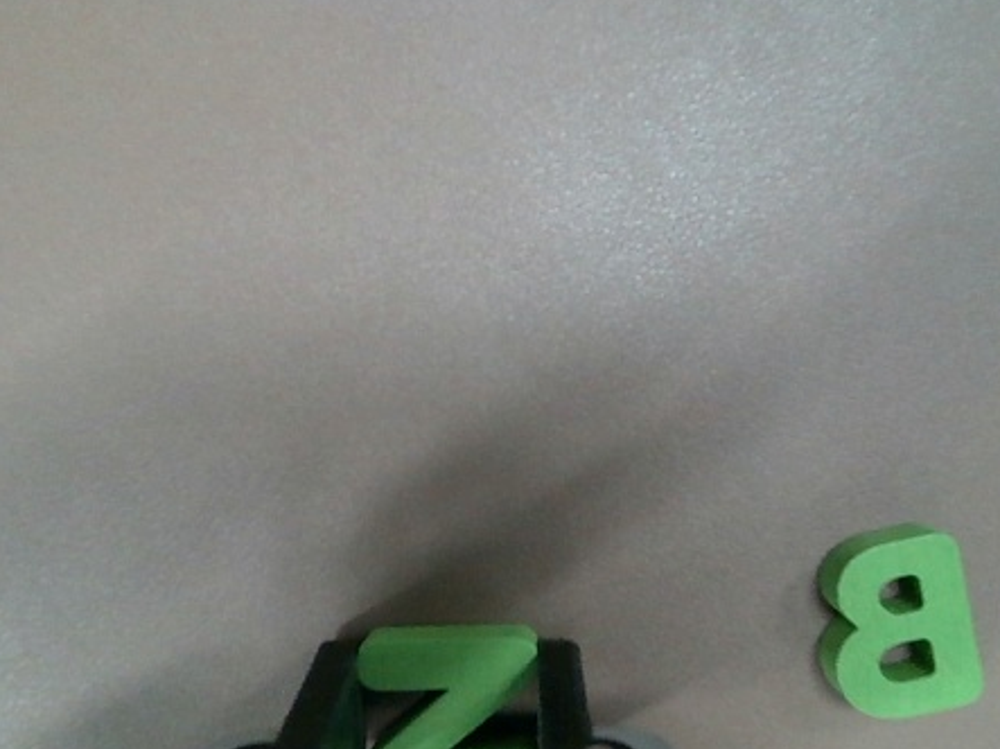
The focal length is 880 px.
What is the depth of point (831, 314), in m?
0.154
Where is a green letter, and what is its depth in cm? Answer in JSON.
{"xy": [899, 653], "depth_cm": 15.6}
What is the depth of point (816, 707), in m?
0.157
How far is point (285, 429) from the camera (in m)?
0.155
